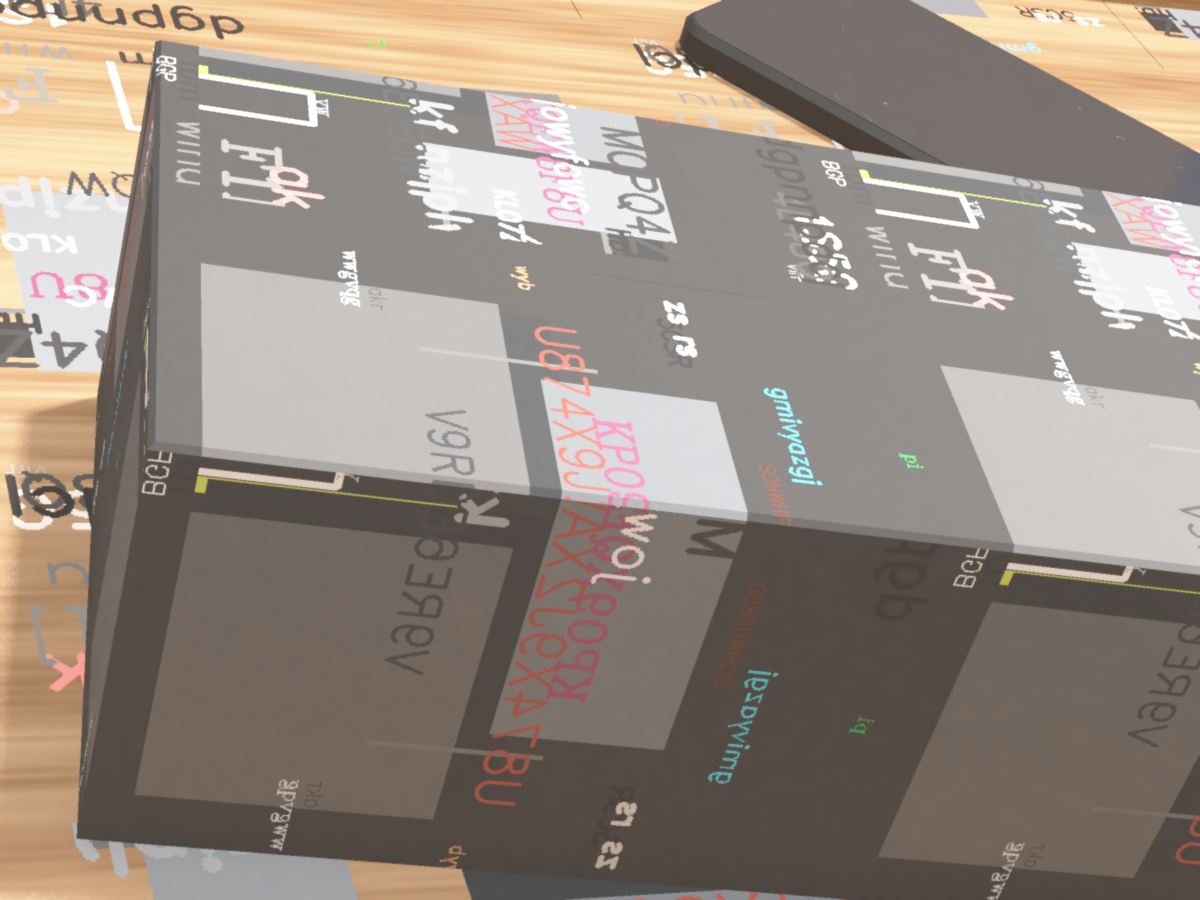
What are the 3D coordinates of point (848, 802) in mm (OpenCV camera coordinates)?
(35, 49, 346)

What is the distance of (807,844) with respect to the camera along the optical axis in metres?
0.35

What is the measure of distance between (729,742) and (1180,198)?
10.39 inches

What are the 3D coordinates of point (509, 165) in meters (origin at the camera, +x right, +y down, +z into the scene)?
(-0.013, -0.042, 0.368)

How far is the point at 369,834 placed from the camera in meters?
0.34

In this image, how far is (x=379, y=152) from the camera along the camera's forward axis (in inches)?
14.23

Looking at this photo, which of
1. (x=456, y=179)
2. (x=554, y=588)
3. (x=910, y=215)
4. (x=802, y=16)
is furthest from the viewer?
(x=802, y=16)

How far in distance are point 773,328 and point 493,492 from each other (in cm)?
6.3

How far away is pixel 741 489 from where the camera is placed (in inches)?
12.44

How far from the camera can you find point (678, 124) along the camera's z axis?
392 millimetres

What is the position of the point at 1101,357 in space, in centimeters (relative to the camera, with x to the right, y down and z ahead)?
(7.4, -1.4, 36.7)

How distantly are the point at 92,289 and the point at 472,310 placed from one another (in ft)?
0.41

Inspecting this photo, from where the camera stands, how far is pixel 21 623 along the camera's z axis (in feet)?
1.19

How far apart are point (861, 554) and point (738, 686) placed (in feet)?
0.09

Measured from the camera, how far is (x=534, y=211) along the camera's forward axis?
0.36 meters

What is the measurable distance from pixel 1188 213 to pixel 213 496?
0.19 meters

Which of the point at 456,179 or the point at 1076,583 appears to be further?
the point at 456,179

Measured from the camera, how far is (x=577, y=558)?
0.31m

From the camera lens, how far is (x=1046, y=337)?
36.7cm

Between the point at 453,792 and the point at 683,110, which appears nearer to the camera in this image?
the point at 453,792

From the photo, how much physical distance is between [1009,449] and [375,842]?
0.10m

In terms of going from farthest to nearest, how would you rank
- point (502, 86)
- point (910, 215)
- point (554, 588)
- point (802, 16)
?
point (802, 16), point (502, 86), point (910, 215), point (554, 588)

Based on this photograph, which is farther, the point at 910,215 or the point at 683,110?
the point at 683,110
